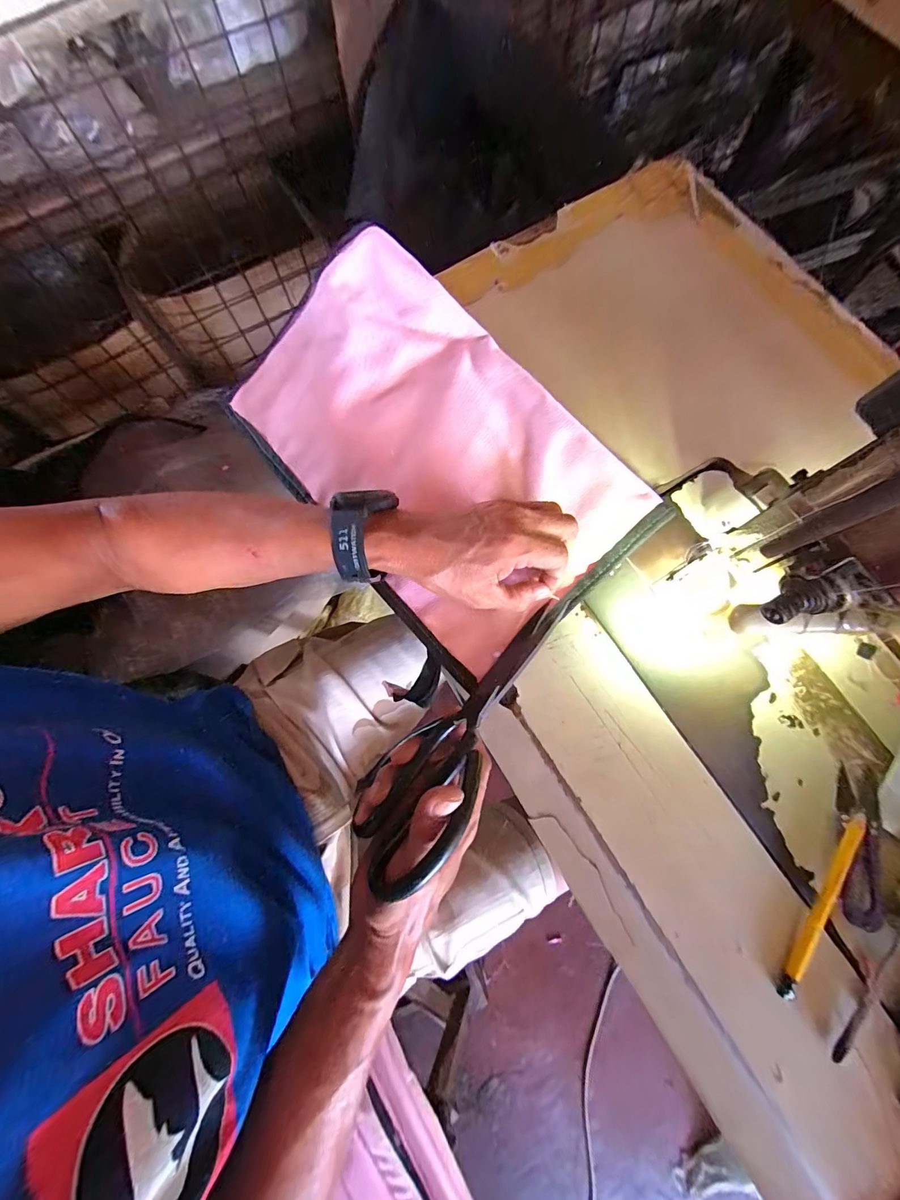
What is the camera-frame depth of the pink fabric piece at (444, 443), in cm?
35.1
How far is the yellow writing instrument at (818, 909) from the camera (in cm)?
27.1
